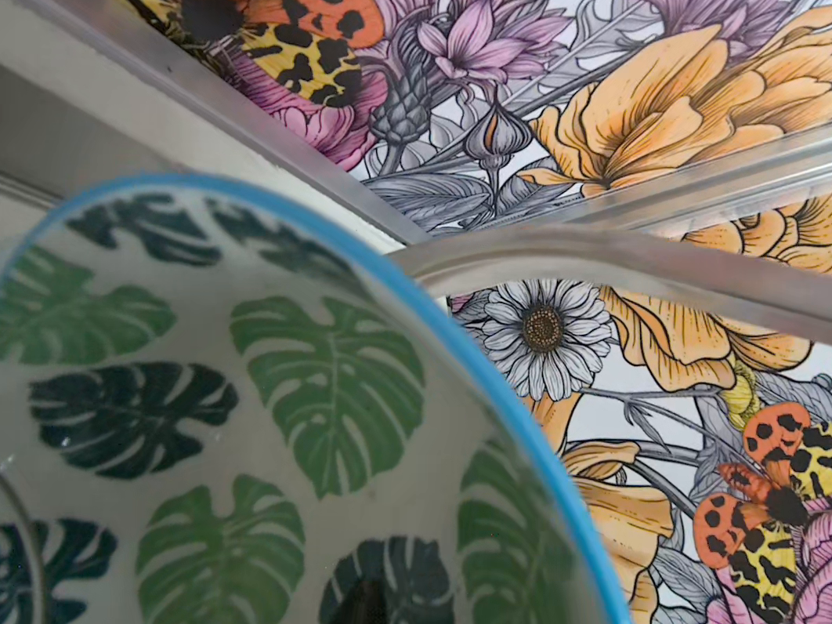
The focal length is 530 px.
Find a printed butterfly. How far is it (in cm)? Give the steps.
Location: (807, 461)
Edges: (731, 581), (821, 425)
Size in the image = sqrt((821 - 731)**2 + (581 - 425)**2) = 180 px
Real size ~ 13.3 cm
Depth = focal length * real size / size in the image = 530 * 13.3 / 180 = 39.2 cm
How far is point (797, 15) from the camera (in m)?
0.29
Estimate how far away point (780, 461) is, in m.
0.41
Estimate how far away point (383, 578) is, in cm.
8.9
